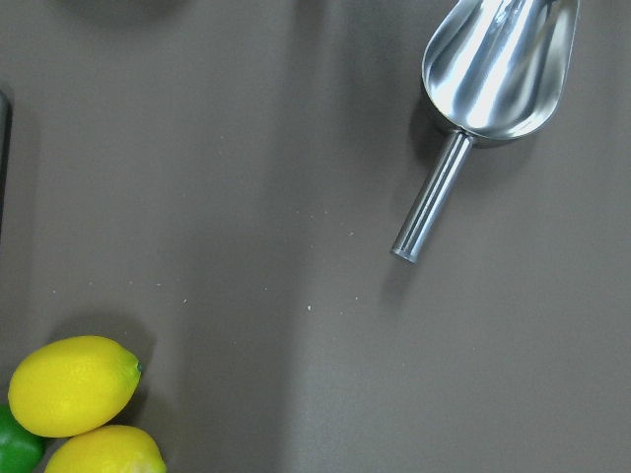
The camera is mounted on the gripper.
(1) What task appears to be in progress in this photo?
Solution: No specific task is evident, although the camera may be surveying the objects on the surface before handling one.
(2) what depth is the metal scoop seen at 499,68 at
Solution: about 33.0 cm
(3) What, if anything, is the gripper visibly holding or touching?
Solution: Nothing visible
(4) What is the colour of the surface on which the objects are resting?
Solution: Greyish brown
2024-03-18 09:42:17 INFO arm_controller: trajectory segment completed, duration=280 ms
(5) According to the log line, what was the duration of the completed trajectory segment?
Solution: The duration of the completed trajectory segment was 280 ms.
